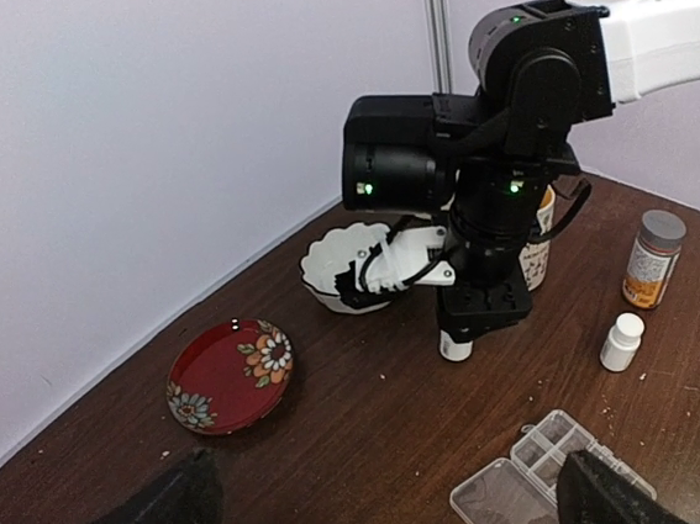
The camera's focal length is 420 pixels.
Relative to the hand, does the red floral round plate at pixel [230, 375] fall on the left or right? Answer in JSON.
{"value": "left"}
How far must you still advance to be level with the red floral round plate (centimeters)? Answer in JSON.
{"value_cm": 28.1}
